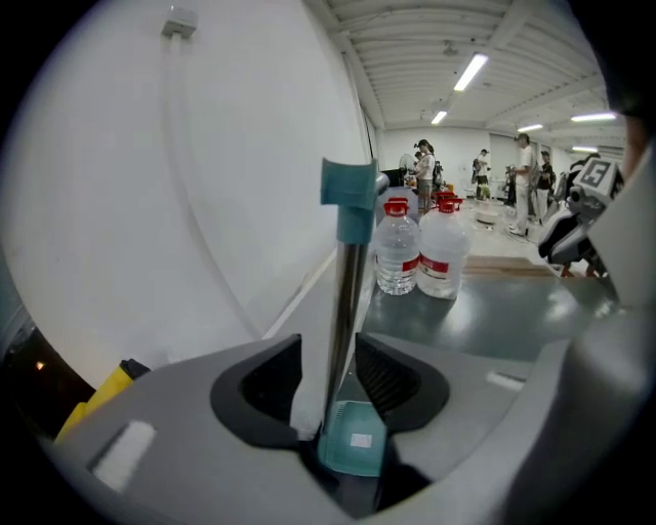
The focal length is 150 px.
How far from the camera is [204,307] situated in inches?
10.46

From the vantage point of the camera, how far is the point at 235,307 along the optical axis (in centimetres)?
33.7

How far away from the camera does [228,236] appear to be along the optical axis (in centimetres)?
31.7

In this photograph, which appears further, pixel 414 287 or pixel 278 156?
pixel 414 287

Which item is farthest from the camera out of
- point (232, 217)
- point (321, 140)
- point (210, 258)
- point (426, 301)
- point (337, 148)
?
point (337, 148)

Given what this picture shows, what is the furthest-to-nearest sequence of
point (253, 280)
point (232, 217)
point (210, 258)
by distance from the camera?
point (253, 280), point (232, 217), point (210, 258)

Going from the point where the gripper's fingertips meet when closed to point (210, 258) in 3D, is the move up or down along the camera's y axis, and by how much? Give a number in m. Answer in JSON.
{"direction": "up", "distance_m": 0.059}

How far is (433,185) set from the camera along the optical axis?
7.570ft

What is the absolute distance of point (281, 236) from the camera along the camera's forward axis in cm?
48.4

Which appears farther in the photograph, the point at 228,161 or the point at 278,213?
the point at 278,213

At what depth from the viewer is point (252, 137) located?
13.16 inches

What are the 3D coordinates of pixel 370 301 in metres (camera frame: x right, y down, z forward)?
(0.244, 0.239, 0.878)

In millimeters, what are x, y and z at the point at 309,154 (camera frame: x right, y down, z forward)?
(-87, -465, 590)

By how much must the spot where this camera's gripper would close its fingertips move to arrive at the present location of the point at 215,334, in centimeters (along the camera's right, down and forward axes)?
(-26.2, 11.2, 17.3)

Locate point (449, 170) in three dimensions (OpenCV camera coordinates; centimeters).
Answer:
(364.1, -275.4, 359.1)

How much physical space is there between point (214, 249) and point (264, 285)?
178mm

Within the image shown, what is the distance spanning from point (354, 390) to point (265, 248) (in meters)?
0.599

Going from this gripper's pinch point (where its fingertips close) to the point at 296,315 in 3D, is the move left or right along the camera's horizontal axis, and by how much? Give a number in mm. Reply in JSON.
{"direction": "left", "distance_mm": 61}

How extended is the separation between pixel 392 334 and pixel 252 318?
0.611m

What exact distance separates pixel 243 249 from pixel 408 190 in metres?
1.517

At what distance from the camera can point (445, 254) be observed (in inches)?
25.40

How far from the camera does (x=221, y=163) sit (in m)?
0.276

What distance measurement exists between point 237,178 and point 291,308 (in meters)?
0.332

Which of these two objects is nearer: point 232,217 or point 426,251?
point 232,217

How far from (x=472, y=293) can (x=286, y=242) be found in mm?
1061

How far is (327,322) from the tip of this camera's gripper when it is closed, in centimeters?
26.6

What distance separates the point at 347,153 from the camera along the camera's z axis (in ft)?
3.459
